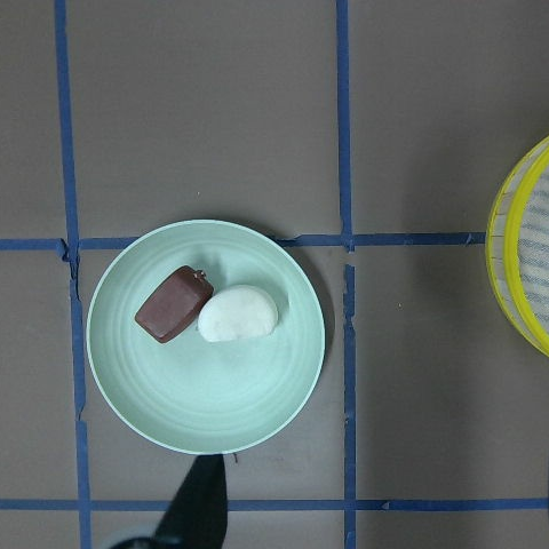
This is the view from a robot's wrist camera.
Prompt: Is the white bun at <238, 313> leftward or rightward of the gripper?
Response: left

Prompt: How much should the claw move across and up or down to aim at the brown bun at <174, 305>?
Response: left by 15 cm; up by 0 cm

